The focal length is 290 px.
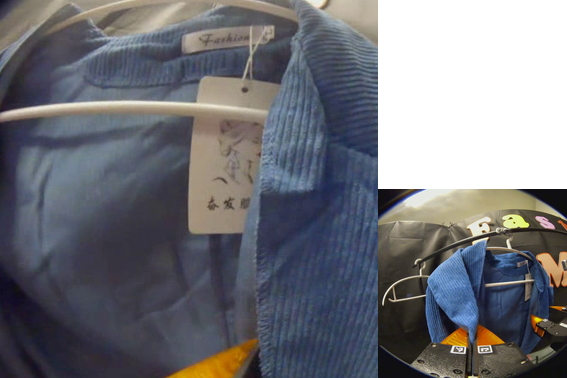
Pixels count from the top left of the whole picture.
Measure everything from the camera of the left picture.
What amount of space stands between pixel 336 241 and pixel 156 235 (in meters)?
0.083

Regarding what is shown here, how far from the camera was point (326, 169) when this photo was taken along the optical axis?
9.5 centimetres

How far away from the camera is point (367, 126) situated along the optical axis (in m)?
0.098

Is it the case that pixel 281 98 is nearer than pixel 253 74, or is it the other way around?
pixel 281 98

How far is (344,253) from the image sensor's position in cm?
8.7

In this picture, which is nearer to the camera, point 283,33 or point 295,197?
point 295,197

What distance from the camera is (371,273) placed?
3.22 inches

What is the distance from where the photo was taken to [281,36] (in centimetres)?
13.3

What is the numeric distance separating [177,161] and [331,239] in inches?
3.04

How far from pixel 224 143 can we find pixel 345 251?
0.243ft

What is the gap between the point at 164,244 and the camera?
0.441 feet

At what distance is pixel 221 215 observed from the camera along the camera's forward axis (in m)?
0.123

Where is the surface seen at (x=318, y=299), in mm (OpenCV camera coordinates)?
(45, 47, 87)

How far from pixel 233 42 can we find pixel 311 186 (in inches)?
4.13

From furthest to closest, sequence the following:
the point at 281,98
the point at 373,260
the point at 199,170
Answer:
the point at 199,170 → the point at 281,98 → the point at 373,260

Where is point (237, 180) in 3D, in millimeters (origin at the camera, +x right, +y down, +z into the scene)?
(22, -4, 122)

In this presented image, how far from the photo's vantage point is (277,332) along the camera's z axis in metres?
0.088
